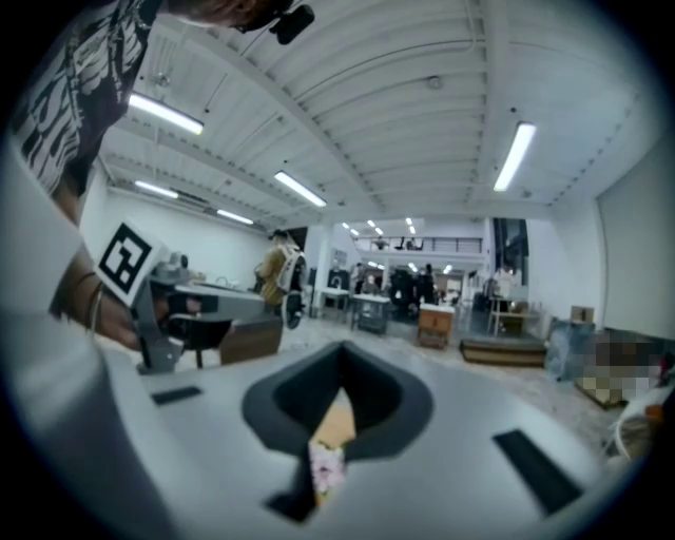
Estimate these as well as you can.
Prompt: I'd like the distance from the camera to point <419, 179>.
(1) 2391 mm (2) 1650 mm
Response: 1

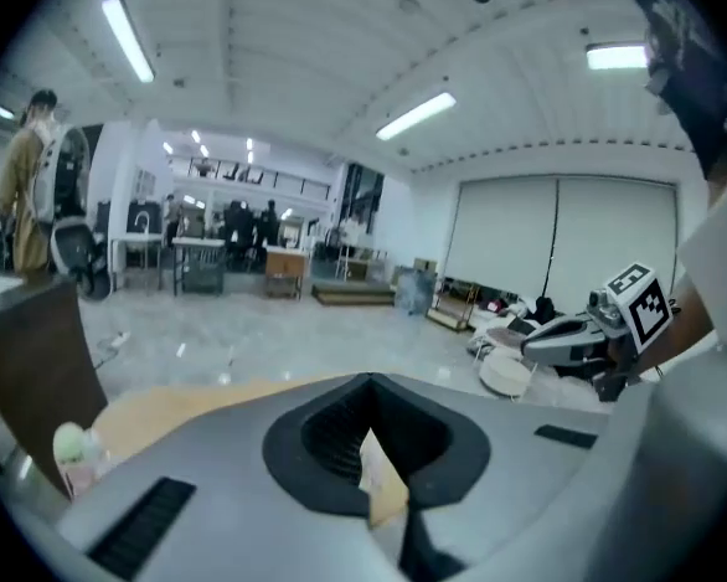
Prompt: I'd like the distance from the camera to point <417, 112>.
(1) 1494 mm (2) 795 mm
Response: 1

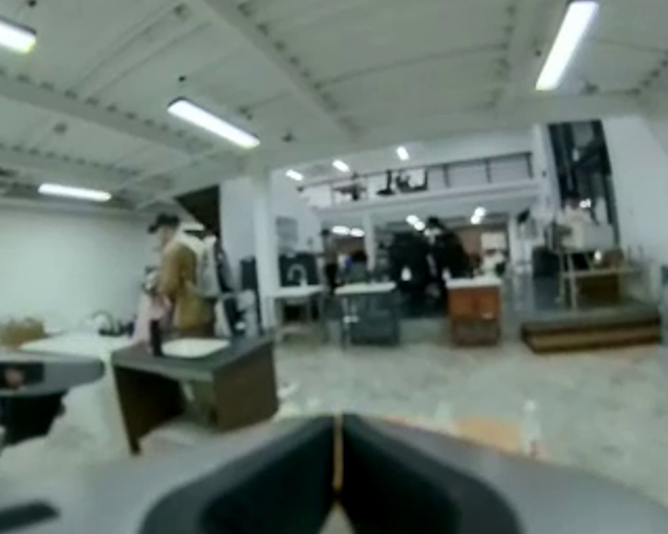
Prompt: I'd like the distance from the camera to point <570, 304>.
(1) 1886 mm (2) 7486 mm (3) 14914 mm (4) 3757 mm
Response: 4

